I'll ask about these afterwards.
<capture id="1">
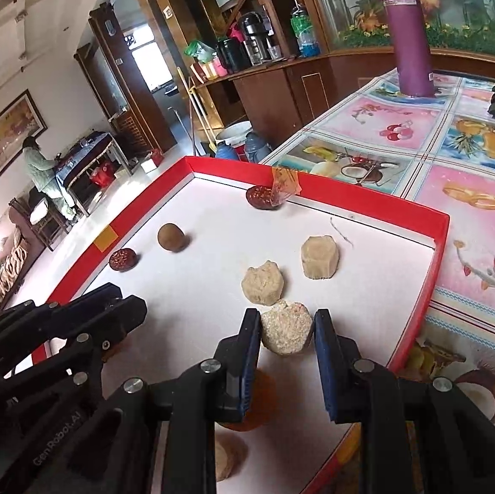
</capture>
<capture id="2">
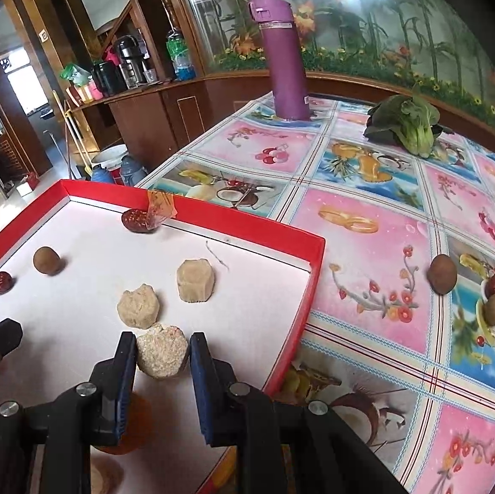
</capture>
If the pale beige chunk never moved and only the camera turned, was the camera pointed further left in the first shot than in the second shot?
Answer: yes
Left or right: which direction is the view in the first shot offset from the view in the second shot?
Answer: left
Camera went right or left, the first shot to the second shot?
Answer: right
